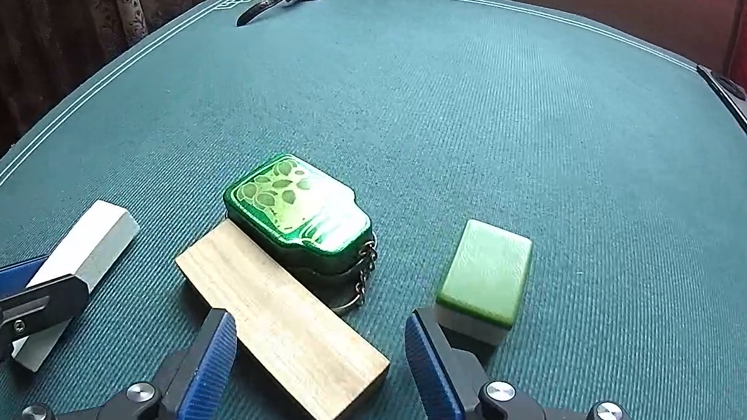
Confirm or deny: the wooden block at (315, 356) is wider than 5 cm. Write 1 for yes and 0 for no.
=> 0
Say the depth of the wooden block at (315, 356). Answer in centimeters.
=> 12.0
